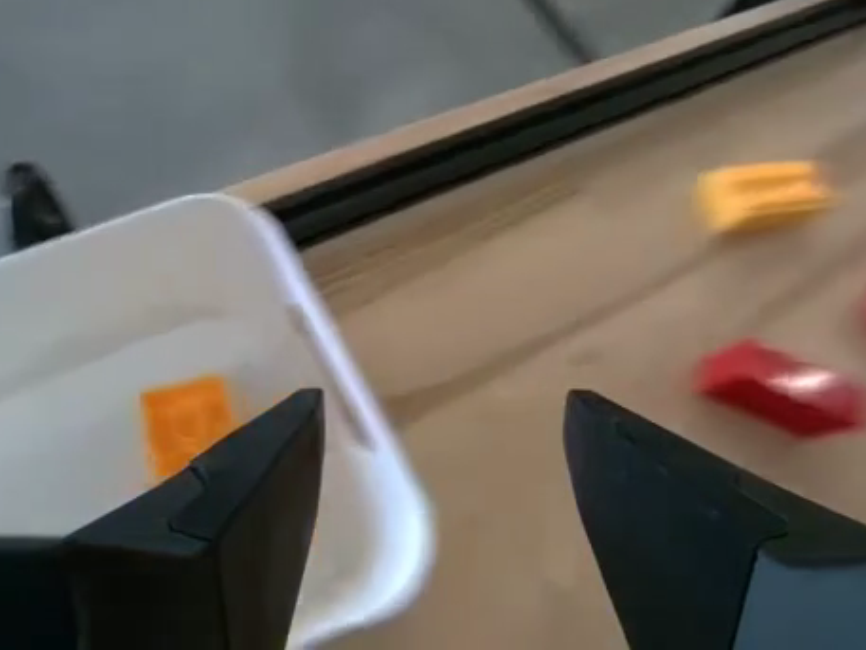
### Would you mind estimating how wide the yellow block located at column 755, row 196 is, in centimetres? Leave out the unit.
3

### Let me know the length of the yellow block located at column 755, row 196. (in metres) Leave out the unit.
0.07

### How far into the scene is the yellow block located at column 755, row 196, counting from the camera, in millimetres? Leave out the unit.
328

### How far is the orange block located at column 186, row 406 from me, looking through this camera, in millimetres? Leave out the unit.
227

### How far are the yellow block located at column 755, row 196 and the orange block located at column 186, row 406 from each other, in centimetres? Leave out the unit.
30

